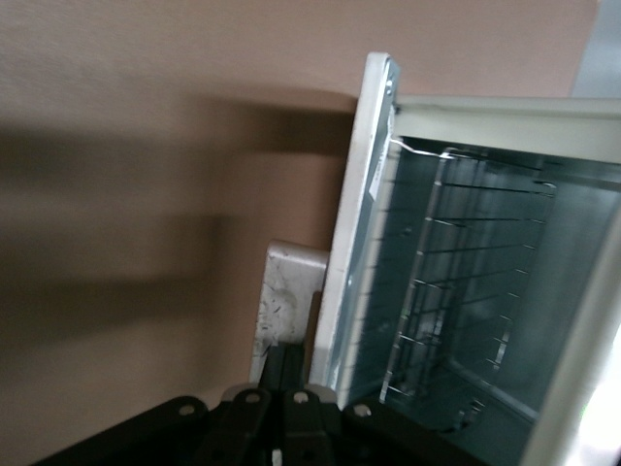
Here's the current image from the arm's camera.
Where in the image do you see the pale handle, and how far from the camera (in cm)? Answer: (x=289, y=285), 15.1 cm
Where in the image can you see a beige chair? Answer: Not visible.
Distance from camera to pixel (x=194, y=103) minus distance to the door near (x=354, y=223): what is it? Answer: 9.3 cm.
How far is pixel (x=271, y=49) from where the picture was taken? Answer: 24.5 cm.
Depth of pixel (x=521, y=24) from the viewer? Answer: 40.8 cm.
